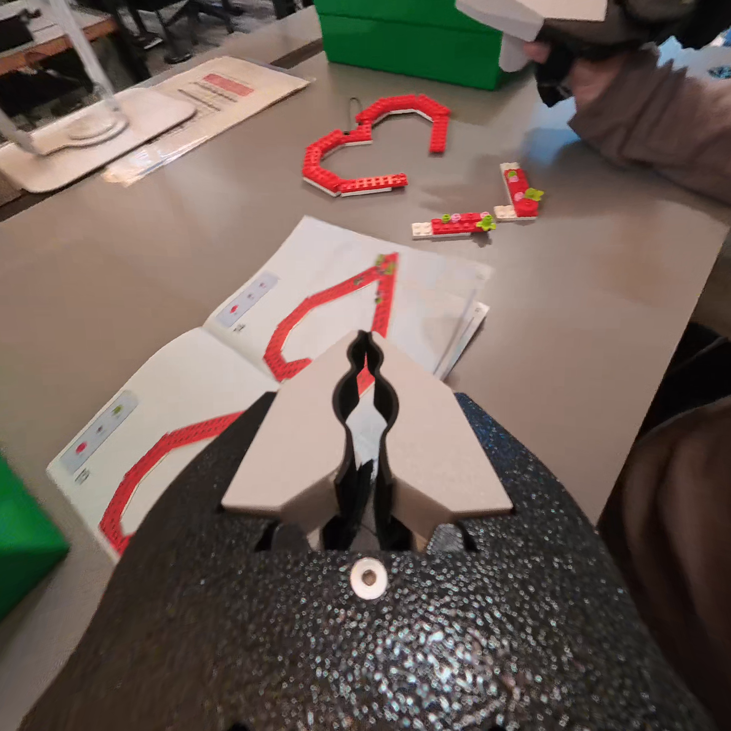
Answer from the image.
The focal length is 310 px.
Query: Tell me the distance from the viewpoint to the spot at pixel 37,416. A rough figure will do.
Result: roughly 21 centimeters
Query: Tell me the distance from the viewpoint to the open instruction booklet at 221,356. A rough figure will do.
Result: roughly 22 centimeters
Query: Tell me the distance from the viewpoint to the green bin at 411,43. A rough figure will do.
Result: roughly 39 centimeters
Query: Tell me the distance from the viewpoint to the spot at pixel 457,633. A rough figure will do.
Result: roughly 4 centimeters
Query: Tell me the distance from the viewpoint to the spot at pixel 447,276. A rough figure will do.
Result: roughly 24 centimeters
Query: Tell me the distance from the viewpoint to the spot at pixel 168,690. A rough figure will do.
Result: roughly 4 centimeters
